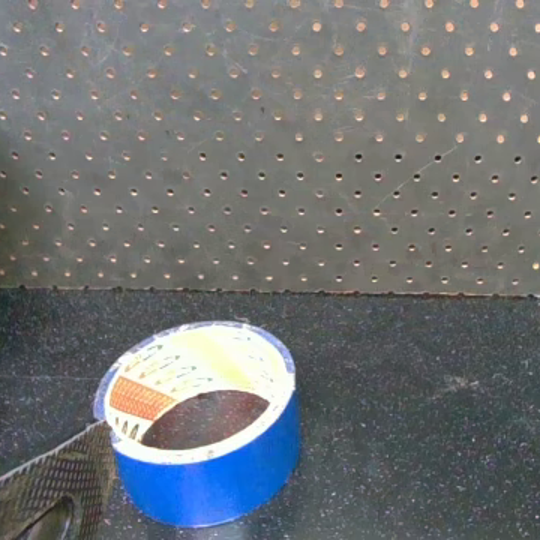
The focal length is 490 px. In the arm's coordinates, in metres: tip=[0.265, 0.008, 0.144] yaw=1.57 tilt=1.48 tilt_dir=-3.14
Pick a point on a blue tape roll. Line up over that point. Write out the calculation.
Blue tape roll: pixel (201, 428)
Spot straight below the gripper: below the image
Error right in the image ≈ -0.079 m
Error up in the image ≈ 0.110 m
Image right, in the arm's axes = (cos(yaw), sin(yaw)) = (cos(1.57), sin(1.57)) = (0.001, 1.000)
Image up, in the arm's axes = (-sin(yaw), cos(yaw)) = (-1.000, 0.001)
Move = error right · image right + error up · image up = -0.079 · (0.001, 1.000) + 0.110 · (-1.000, 0.001) = (-0.110, -0.079) m
Goal = tip + move = (0.265, 0.008) + (-0.110, -0.079) = (0.155, -0.071) m
Distance to move = √((-0.110)² + (-0.079)²) = 0.135 m
Lined up before the move (within 0.02 m)? 0.135 ≥ 0.02, so no
